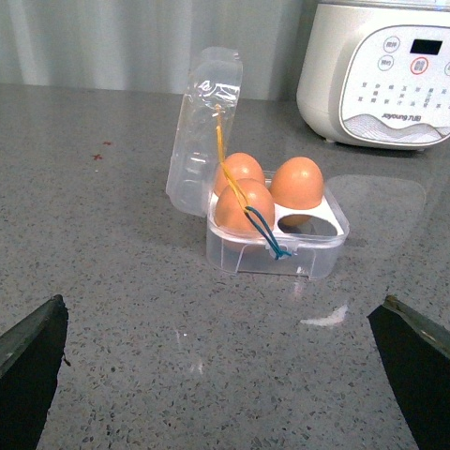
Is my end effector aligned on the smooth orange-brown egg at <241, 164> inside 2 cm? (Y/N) N
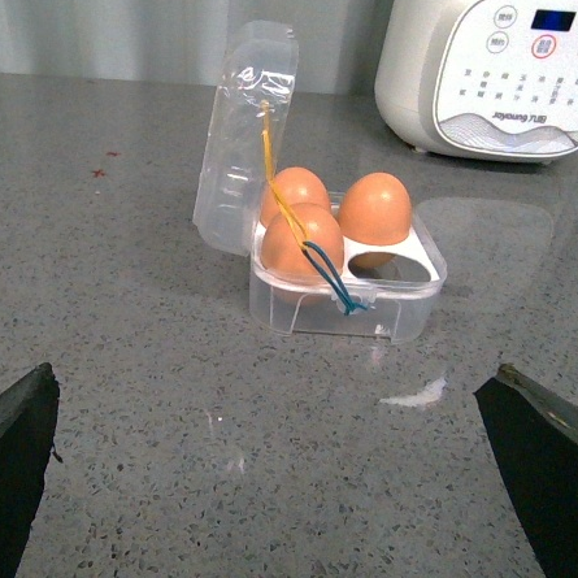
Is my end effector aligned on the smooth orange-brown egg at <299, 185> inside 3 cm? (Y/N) N
